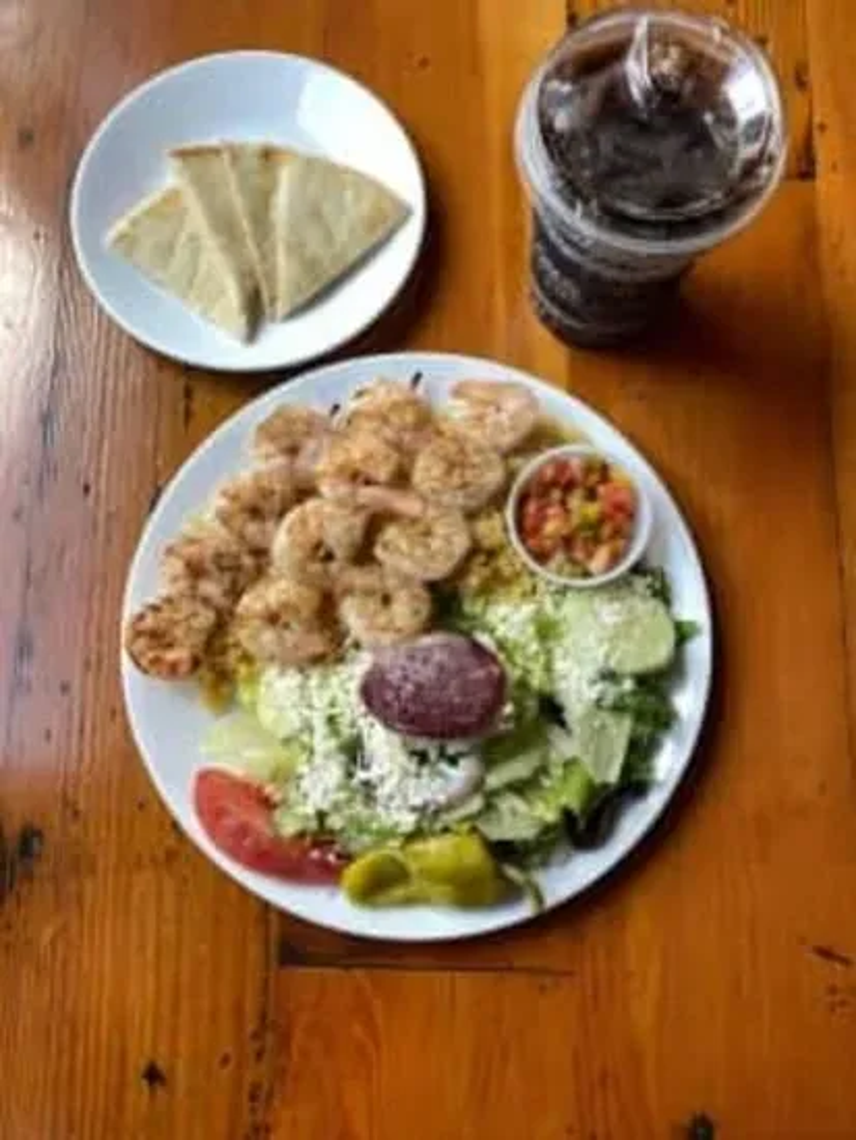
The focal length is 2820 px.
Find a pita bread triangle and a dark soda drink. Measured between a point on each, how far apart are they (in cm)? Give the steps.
Pita bread triangle: at (218, 214), depth ~ 128.2 cm
Dark soda drink: at (641, 164), depth ~ 118.4 cm
Gap in the image plane ~ 18.5 cm
Depth gap = 128.2 - 118.4 = 9.8 cm
Total distance = sqrt(gap in the image plane**2 + depth gap**2) = sqrt(18.5**2 + 9.8**2) = 20.9 cm
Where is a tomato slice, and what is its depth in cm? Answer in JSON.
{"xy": [258, 832], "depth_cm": 119.5}
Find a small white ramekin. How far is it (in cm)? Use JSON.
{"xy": [637, 533], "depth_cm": 121.5}
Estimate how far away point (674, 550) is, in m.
1.227
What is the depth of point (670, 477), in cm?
125.6
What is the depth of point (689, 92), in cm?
119.9
